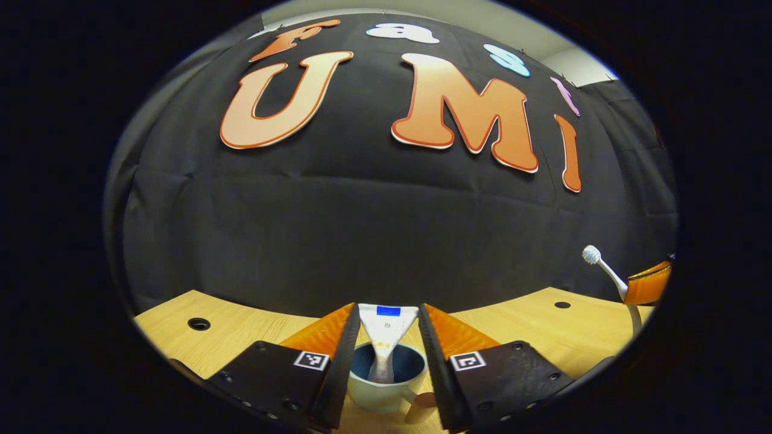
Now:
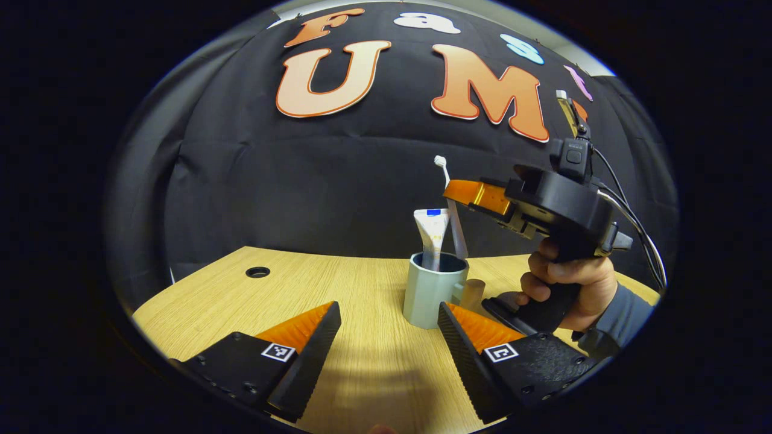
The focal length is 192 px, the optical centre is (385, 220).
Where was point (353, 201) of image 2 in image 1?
[293, 255]
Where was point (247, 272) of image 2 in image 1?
[189, 322]
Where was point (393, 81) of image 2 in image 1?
[347, 100]
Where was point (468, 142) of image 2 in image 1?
[439, 180]
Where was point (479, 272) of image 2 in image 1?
hidden
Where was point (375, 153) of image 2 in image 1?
[317, 196]
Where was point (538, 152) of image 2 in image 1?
[526, 186]
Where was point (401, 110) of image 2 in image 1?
[353, 139]
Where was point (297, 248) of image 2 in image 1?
[242, 299]
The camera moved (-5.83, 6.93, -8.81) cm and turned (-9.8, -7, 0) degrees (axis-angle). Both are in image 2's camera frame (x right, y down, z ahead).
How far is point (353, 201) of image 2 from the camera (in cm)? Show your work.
Match in image 1: (293, 255)
Lens distortion: too large to triangulate
Estimated depth ≈ 45.5 cm
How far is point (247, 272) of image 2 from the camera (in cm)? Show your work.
Match in image 1: (189, 322)
Lens distortion: too large to triangulate
Estimated depth ≈ 34.8 cm
